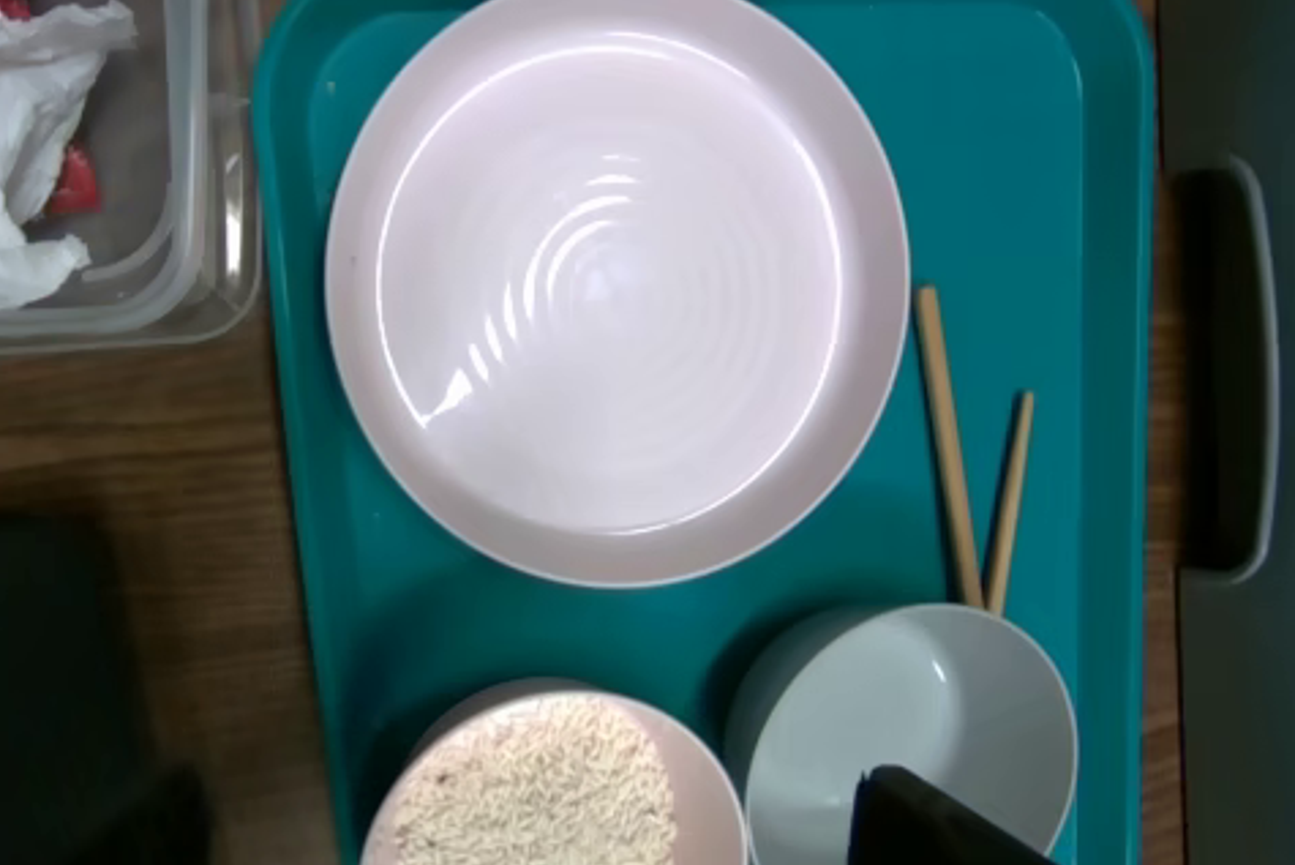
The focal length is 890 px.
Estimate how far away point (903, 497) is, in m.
0.323
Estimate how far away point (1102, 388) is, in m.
0.330
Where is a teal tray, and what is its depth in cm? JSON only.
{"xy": [1001, 80], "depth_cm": 31.1}
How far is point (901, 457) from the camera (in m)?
0.321
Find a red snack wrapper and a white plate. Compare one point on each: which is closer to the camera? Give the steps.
Red snack wrapper: pixel (74, 197), depth ~ 24.6 cm
White plate: pixel (620, 244), depth ~ 28.6 cm
Depths: 24.6 < 28.6
Answer: red snack wrapper
